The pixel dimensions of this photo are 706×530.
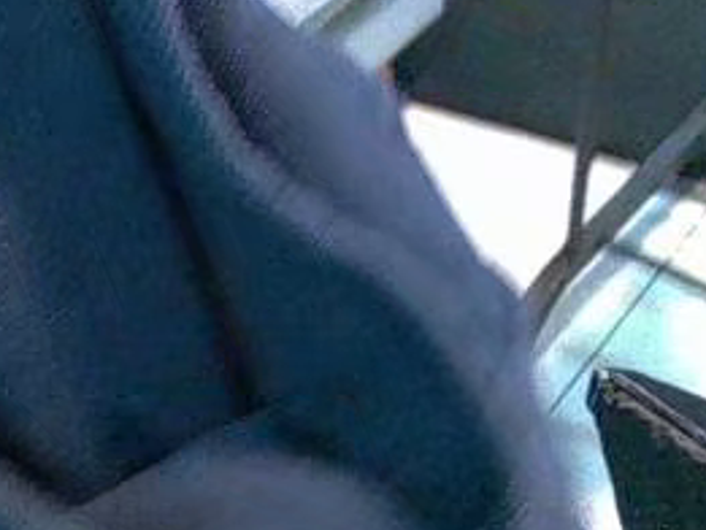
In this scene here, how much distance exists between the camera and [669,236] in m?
1.10

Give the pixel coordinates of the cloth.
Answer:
[131, 236]

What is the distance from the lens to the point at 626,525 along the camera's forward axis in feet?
0.38

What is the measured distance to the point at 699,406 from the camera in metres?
0.11

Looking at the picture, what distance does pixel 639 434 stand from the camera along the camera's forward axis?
11.1 cm

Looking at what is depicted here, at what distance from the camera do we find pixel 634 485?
0.11 m

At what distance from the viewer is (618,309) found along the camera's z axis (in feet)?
3.47
